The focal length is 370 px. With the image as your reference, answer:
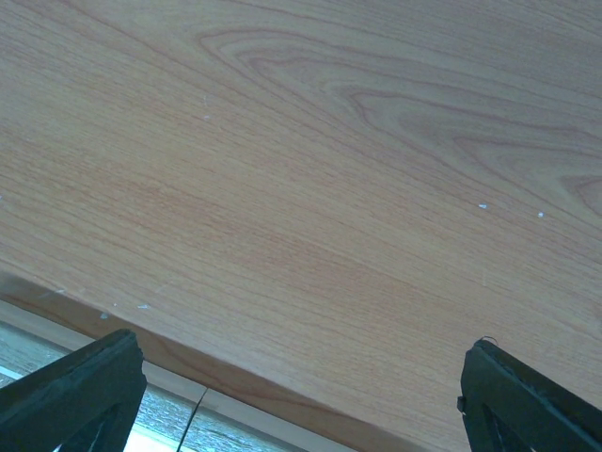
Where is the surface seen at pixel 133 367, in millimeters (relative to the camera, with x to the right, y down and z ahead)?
(-41, 34, 88)

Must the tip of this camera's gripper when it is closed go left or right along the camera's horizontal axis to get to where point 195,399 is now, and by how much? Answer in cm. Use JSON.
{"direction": "left", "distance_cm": 5.8}

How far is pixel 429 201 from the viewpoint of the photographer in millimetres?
221

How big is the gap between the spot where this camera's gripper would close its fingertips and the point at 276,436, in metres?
0.13

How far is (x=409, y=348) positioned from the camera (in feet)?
0.72

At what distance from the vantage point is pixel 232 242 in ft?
0.72

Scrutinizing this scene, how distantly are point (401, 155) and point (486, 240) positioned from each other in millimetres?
72

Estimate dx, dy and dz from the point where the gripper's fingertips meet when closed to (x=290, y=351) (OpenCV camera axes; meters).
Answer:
(-0.008, 0.041, 0.123)

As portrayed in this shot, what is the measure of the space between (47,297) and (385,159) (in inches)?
8.62

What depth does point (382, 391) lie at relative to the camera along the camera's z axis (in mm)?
218

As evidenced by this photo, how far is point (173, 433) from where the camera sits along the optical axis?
7.54 inches

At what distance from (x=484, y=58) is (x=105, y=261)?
0.26 meters

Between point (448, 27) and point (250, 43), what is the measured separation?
0.12 m

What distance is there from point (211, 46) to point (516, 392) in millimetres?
229

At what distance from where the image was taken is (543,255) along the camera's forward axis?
220 mm

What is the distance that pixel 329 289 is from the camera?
22.0cm

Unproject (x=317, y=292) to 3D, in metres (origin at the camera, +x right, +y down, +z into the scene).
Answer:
(0.009, 0.040, 0.219)

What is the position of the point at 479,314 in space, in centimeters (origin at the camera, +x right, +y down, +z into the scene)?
(10.7, 5.3, 21.9)

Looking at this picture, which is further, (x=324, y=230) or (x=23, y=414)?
(x=324, y=230)

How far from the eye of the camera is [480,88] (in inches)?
8.78

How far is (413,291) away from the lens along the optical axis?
22.0cm

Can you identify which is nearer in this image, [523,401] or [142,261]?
[523,401]

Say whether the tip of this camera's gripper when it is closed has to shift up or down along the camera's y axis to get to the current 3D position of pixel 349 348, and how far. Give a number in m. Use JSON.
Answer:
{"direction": "down", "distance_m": 0.039}

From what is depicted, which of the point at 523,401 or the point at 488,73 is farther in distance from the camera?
the point at 488,73

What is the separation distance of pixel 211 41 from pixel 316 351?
0.648ft
